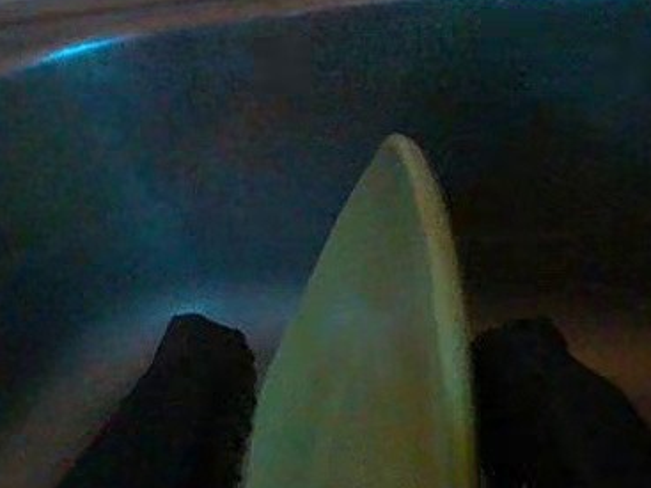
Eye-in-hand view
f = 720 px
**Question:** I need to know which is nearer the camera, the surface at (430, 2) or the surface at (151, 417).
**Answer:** The surface at (151, 417)

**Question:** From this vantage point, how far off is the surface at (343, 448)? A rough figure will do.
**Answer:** 16 cm

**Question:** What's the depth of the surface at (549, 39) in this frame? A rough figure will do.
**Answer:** 26 cm

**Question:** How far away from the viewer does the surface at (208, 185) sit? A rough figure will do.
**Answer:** 34 cm

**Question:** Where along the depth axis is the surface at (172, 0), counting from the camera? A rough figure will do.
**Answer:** 32 cm

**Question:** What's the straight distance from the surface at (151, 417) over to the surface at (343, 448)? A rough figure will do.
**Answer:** 10 cm

